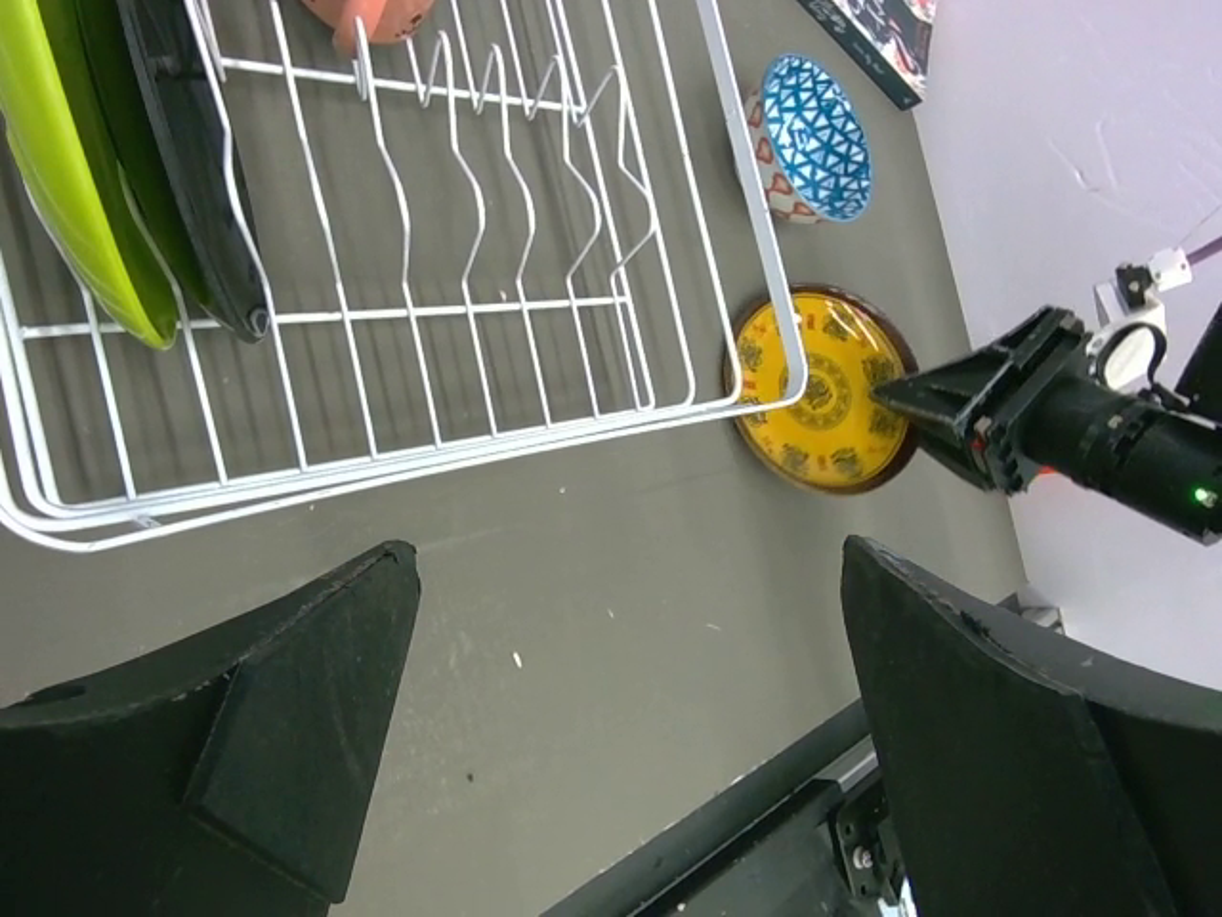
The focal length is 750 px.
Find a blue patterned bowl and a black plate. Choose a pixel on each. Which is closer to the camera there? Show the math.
Blue patterned bowl: pixel (812, 153), depth: about 55.7 cm
Black plate: pixel (163, 48), depth: about 19.8 cm
Compare the depths: 19.8 < 55.7
Answer: black plate
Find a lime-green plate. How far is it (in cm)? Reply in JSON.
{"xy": [62, 144], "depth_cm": 17.0}
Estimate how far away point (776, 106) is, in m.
0.536
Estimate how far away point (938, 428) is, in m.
0.472
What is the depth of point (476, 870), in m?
0.337
